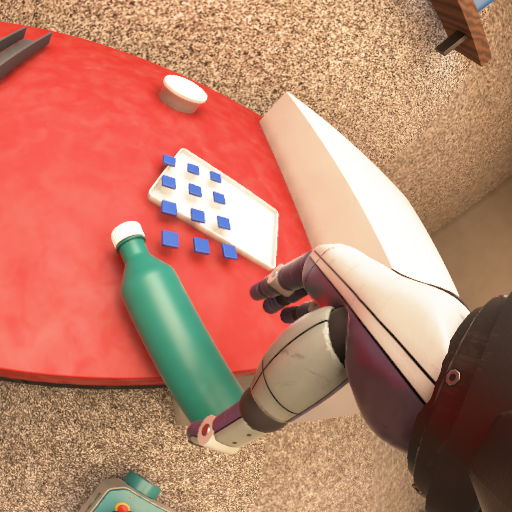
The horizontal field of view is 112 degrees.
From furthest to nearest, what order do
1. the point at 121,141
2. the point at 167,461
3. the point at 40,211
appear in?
the point at 167,461, the point at 121,141, the point at 40,211

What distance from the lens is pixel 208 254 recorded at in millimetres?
326

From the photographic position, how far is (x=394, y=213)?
0.700m

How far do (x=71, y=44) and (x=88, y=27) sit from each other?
0.211 m

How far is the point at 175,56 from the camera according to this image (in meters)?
0.678

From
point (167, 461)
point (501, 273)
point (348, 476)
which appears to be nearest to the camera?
point (167, 461)

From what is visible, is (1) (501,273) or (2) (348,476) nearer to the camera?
(2) (348,476)

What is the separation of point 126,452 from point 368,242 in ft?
3.525

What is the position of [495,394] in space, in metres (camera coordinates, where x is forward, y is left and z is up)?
(0.025, -0.039, -0.022)

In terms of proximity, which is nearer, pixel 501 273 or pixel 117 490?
pixel 117 490

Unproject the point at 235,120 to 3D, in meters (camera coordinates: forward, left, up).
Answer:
(0.672, 0.058, 0.383)

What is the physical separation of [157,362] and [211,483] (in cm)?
109.0

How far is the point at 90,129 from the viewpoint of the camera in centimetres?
32.1

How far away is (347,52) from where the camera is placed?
757 mm

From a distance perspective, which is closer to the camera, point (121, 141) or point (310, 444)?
point (121, 141)

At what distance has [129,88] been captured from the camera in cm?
44.2

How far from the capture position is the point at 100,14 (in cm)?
45.8

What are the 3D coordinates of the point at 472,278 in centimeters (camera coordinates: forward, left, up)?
(198.8, -216.1, -22.5)

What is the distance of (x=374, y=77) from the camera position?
863 millimetres

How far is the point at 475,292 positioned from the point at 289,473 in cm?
232.3

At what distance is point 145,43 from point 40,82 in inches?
19.49

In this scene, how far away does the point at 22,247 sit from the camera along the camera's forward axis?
190mm

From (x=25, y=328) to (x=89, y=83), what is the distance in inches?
18.71
